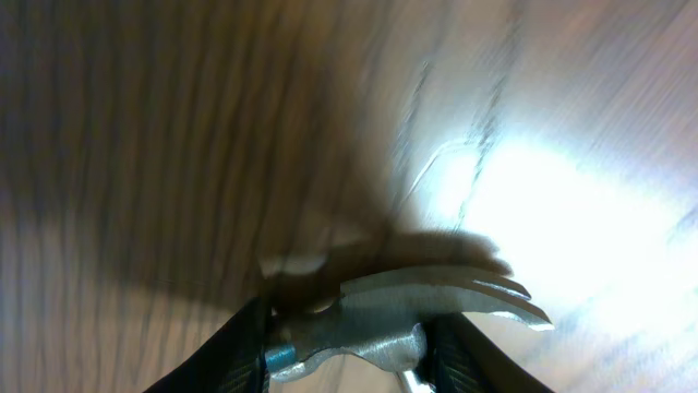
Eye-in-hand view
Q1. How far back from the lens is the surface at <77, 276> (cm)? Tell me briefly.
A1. The surface at <77, 276> is at a depth of 9.0 cm.

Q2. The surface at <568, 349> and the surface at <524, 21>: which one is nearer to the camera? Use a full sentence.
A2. Between the surface at <568, 349> and the surface at <524, 21>, the one more in the foreground is the surface at <524, 21>.

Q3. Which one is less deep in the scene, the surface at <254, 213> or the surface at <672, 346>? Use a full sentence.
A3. For the surface at <254, 213> versus the surface at <672, 346>, closer to the camera is the surface at <254, 213>.

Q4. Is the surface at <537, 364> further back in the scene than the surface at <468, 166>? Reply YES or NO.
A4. YES

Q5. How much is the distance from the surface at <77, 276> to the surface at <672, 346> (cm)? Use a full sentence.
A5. Between the surface at <77, 276> and the surface at <672, 346>, the distance is 17.3 cm.

